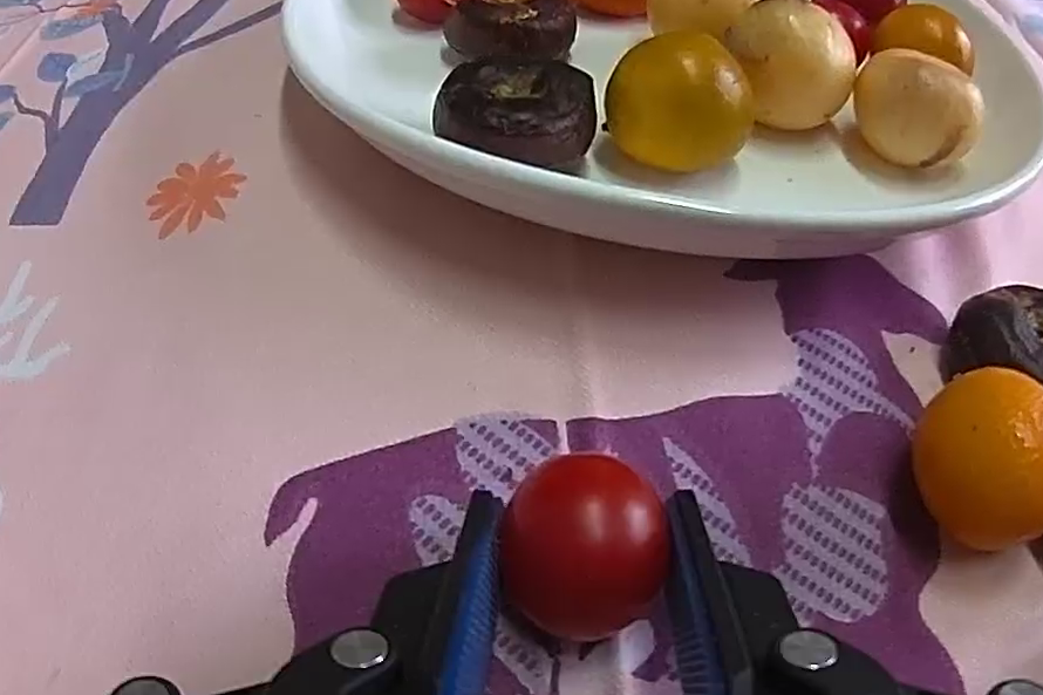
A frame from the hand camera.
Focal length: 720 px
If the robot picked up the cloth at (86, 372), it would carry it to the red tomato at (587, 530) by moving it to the right in the frame.
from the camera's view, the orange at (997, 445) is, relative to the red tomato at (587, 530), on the right.
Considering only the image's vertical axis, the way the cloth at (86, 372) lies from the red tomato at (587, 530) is up.
